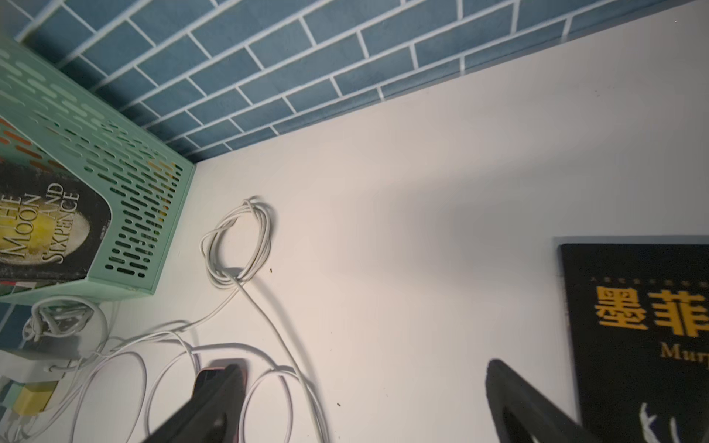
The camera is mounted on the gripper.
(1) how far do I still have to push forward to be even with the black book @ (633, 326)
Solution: Around 7.2 centimetres forward.
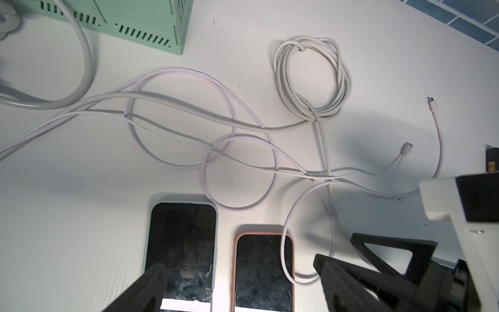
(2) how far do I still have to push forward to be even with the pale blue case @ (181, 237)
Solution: Around 7.2 centimetres forward.
